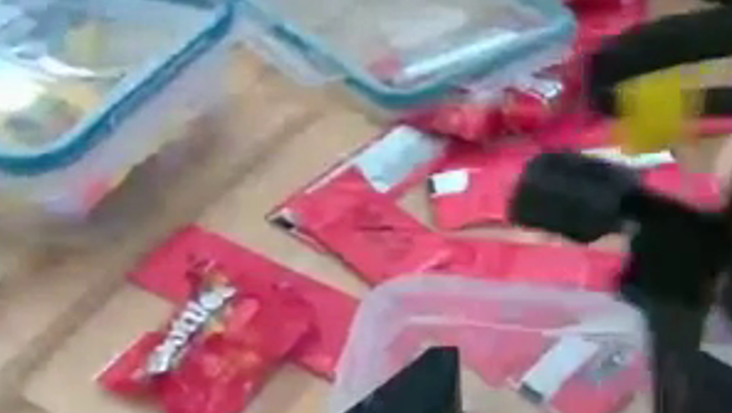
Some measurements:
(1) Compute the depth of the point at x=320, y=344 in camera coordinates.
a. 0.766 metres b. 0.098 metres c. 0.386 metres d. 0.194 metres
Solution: c.
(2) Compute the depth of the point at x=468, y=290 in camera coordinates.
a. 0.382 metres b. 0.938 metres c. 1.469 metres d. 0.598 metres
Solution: a.
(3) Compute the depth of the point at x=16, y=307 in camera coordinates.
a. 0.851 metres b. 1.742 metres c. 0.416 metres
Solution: c.
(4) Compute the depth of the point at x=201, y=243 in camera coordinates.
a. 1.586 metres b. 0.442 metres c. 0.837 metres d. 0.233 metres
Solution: b.
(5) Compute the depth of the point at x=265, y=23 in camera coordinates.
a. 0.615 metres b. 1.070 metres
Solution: a.
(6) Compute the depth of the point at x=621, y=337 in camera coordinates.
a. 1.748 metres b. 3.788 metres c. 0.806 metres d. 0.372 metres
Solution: d.
